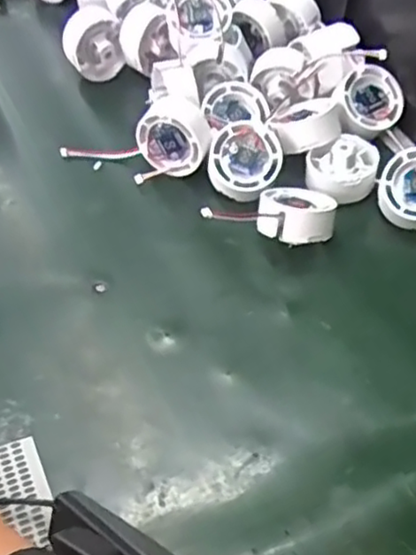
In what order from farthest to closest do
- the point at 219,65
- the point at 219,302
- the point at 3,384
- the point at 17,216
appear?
the point at 219,65
the point at 17,216
the point at 219,302
the point at 3,384

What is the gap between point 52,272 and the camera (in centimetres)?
47.6

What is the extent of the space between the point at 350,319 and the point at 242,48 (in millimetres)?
278

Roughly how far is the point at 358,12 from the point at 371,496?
16.05 inches

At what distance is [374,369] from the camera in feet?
1.385

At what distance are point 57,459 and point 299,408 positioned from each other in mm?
151

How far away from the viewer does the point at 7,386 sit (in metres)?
0.413

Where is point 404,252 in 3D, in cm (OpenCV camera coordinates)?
(14.7, -1.7, 49.4)

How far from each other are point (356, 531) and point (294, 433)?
0.222ft

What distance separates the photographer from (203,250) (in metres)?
0.507

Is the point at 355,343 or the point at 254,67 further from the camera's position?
the point at 254,67

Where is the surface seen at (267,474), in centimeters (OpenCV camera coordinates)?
(3.5, 11.4, 36.9)

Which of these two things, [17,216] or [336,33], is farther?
[336,33]

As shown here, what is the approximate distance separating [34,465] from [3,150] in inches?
11.41

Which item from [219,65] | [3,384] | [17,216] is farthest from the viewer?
[219,65]

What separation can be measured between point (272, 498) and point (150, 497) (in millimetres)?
70

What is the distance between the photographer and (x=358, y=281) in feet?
1.560

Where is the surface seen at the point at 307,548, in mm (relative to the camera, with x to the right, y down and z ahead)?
(54, 147, 341)

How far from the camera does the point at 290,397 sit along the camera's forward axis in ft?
1.331

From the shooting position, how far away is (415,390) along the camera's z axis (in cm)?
41.2

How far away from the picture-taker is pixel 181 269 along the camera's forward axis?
495 mm

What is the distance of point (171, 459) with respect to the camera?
381mm

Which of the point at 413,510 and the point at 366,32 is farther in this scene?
the point at 366,32
